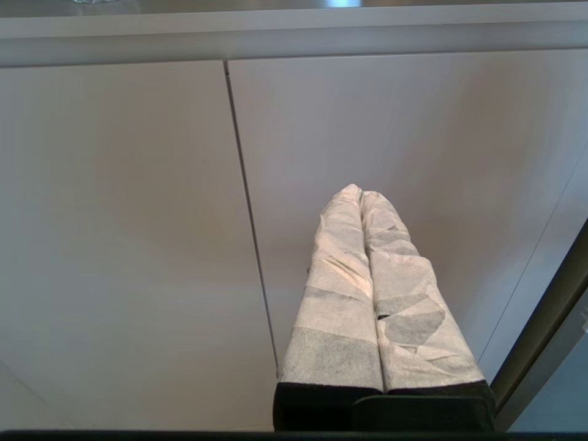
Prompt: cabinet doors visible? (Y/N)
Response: Y.

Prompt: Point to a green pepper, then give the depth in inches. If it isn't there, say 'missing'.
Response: missing

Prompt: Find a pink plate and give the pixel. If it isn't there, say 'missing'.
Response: missing

